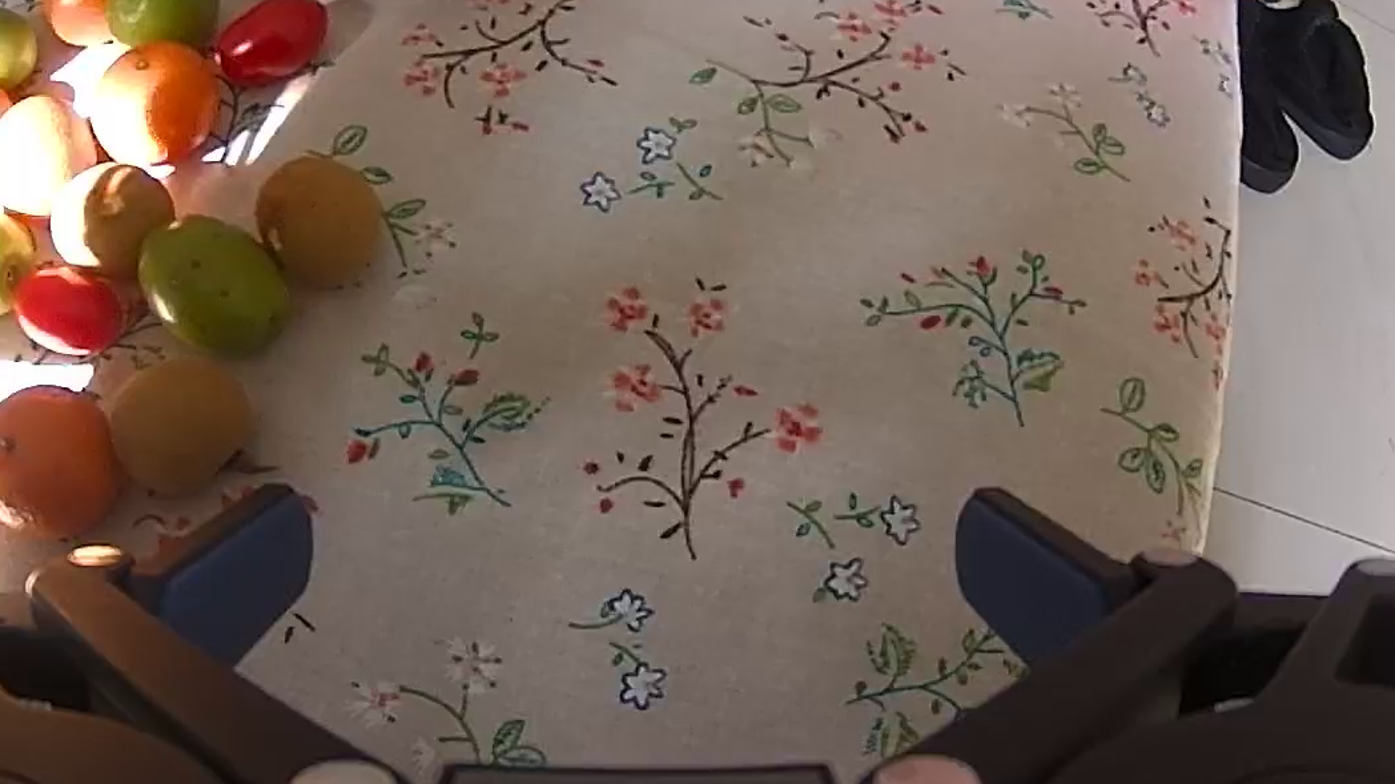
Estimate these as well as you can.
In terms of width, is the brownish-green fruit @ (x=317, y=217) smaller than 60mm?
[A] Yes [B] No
A
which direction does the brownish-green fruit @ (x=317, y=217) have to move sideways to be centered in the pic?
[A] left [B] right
B
